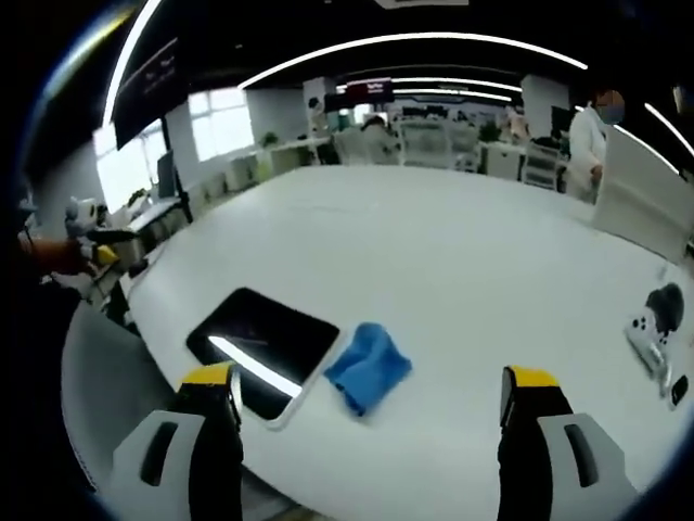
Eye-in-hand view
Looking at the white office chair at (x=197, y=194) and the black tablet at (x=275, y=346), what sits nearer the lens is the black tablet.
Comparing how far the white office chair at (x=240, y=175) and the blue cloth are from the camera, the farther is the white office chair.
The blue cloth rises 3.4 cm from the tabletop.
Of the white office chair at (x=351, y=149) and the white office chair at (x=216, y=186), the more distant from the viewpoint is the white office chair at (x=216, y=186).
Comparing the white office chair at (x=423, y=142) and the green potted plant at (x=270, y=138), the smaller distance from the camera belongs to the white office chair.
